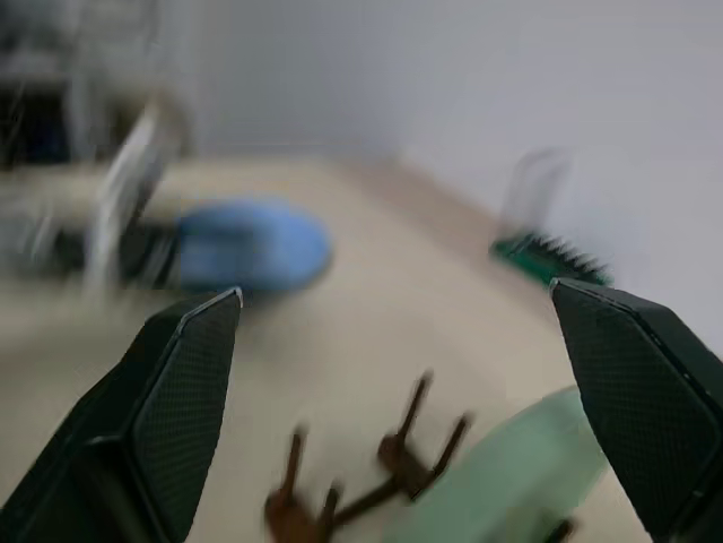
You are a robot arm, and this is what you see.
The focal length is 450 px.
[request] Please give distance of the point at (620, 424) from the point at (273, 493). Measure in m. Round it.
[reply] I get 0.26 metres.
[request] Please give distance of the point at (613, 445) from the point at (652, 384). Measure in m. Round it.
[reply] I get 0.02 metres.
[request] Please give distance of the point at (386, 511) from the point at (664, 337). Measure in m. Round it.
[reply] I get 0.29 metres.
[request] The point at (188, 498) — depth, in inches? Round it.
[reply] Roughly 3 inches from the viewpoint.
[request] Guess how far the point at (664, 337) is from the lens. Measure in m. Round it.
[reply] About 0.07 metres from the camera.
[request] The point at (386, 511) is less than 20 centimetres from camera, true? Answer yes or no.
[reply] No.
